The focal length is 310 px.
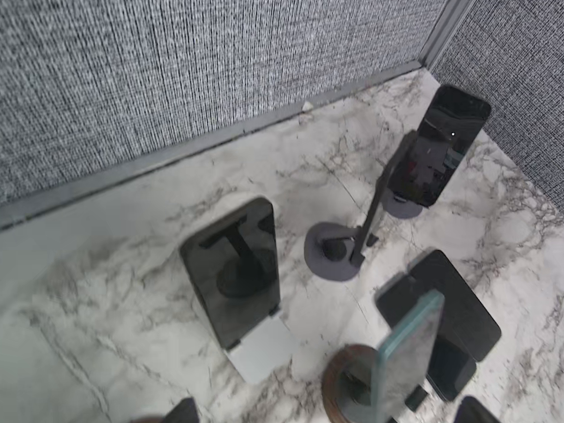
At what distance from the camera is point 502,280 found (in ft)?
1.45

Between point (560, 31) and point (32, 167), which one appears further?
point (560, 31)

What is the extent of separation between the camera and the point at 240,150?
46.9 centimetres

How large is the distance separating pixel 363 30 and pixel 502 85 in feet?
1.10

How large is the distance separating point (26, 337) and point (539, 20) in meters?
0.86

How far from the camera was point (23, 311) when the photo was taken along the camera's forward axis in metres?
0.32

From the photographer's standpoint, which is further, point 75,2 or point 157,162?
point 157,162

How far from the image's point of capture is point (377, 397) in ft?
0.67

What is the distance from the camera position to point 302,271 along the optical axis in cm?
39.2

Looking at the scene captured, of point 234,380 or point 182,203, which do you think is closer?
point 234,380

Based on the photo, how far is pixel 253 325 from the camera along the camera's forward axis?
0.31 m

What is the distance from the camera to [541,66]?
55.5 centimetres

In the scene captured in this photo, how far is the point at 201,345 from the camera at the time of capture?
0.33 m

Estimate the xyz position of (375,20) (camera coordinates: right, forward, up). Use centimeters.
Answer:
(17.0, 55.5, 31.2)

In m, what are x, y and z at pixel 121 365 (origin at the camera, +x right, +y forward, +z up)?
(-0.152, 0.313, -0.141)

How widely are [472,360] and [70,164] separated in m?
0.55

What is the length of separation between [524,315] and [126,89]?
0.61 meters

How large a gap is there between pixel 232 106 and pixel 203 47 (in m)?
0.10

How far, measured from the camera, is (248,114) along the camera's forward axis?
1.720ft

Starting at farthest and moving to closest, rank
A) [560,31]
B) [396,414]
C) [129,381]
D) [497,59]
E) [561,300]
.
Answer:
1. [497,59]
2. [560,31]
3. [561,300]
4. [129,381]
5. [396,414]

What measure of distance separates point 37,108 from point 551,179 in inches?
33.71

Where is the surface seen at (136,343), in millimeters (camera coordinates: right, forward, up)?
(-143, 324, -126)

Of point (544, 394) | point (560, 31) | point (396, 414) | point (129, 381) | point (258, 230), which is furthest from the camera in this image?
point (560, 31)
